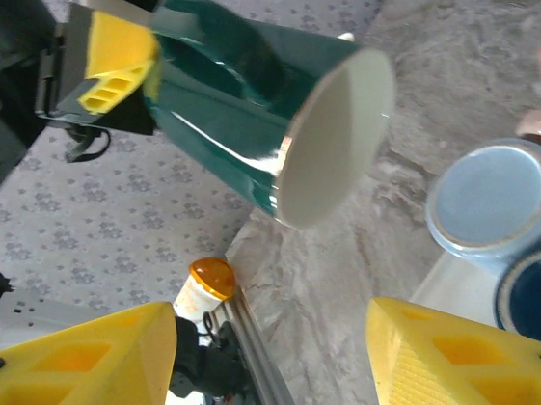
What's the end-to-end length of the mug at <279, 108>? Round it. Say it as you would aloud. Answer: Twelve centimetres
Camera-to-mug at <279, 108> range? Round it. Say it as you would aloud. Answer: Thirteen centimetres
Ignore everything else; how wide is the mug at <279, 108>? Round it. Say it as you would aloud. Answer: Seven centimetres
